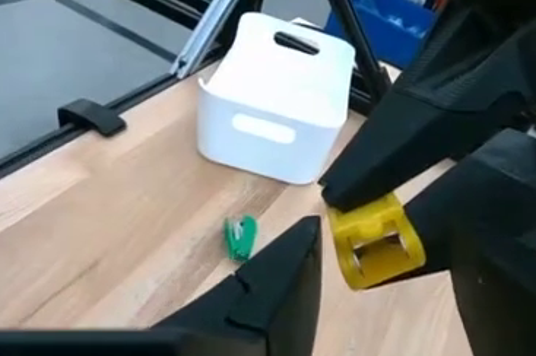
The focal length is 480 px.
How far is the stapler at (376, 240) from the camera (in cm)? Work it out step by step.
True span ≈ 1.7 cm
Opposite edges: (336, 251), (416, 231)
Span in the image = √((416 - 336)² + (251 - 231)²) = 82 px
Distance = focal length · true span / span in the image = 480 · 1.7 / 82 = 10.0 cm
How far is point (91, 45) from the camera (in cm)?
200.0
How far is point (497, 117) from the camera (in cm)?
10.4
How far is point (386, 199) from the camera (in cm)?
10.6
